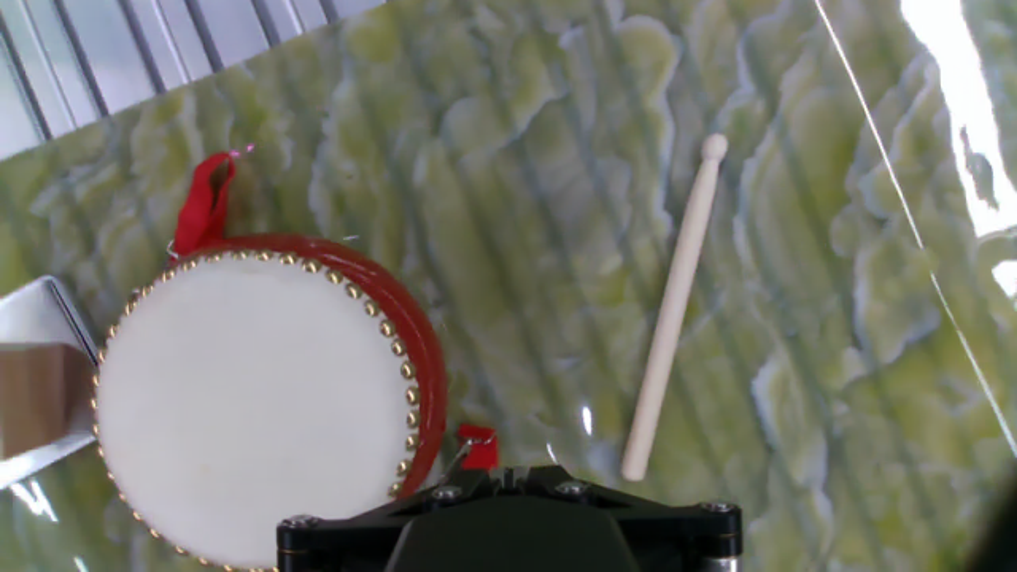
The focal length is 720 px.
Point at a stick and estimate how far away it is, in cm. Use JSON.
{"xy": [674, 309], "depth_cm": 45.6}
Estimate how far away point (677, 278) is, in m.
0.455
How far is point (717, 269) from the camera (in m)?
0.467
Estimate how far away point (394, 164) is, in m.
0.462
